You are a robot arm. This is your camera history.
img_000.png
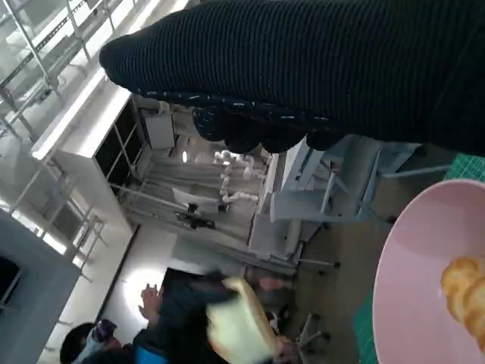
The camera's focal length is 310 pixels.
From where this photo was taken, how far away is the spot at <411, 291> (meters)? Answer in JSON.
{"estimate_m": 0.33}
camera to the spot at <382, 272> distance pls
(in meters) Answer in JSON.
{"estimate_m": 0.34}
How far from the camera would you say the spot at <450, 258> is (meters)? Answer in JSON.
{"estimate_m": 0.32}
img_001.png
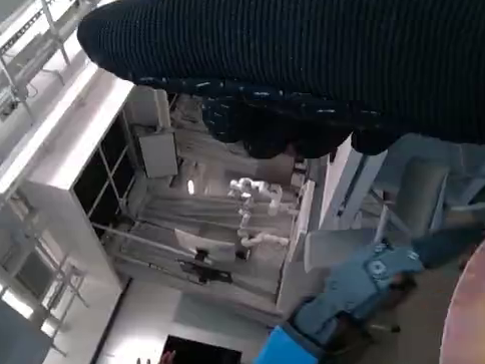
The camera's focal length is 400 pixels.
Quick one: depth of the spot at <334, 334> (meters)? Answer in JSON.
{"estimate_m": 0.21}
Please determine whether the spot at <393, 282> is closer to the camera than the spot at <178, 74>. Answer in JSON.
{"estimate": false}
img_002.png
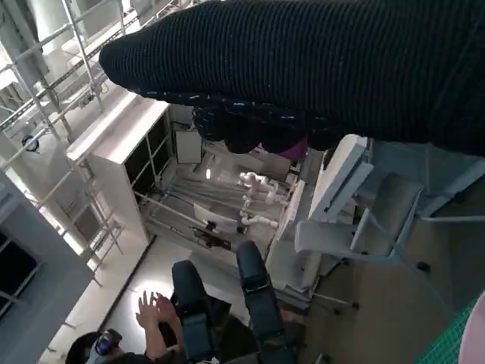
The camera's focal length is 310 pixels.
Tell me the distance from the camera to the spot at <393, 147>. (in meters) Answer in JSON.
{"estimate_m": 1.62}
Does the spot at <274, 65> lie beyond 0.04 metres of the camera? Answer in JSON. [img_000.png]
{"estimate": true}
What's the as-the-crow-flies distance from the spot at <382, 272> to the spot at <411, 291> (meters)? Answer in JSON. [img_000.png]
{"estimate_m": 0.03}
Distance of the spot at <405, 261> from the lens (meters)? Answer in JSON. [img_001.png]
{"estimate_m": 0.20}
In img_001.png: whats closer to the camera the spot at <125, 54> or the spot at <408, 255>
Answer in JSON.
{"estimate": "spot at <125, 54>"}
